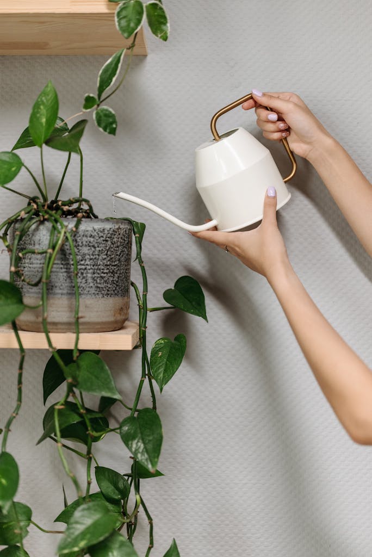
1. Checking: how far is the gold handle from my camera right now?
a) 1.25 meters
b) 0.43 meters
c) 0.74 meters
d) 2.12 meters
a
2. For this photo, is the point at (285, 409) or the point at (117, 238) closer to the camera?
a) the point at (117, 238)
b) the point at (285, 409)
a
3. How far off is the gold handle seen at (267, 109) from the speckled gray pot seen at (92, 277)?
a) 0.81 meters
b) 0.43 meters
b
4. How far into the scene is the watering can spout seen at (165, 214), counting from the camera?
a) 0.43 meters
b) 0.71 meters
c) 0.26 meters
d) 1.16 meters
d
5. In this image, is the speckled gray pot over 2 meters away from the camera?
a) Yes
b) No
b
